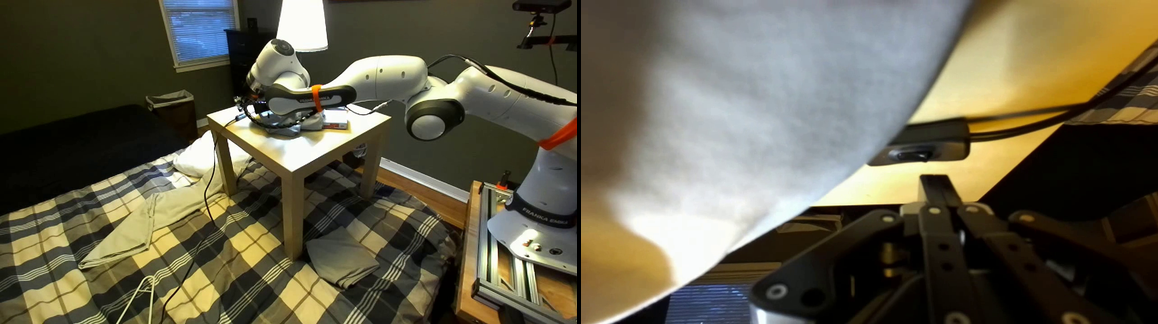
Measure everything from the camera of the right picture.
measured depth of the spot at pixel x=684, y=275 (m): 0.089
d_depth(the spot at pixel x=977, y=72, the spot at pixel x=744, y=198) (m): 0.078
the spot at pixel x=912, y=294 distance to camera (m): 0.086
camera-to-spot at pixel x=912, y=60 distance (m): 0.063
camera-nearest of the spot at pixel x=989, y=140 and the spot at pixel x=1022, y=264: spot at pixel x=1022, y=264
